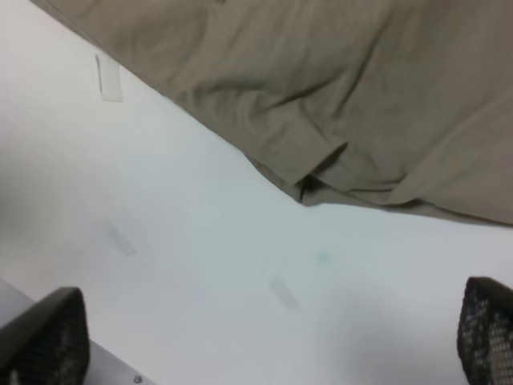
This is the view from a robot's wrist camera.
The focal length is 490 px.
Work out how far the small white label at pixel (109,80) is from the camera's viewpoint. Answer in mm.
313 mm
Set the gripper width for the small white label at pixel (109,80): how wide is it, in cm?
1.3 cm
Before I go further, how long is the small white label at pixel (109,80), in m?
0.029 m
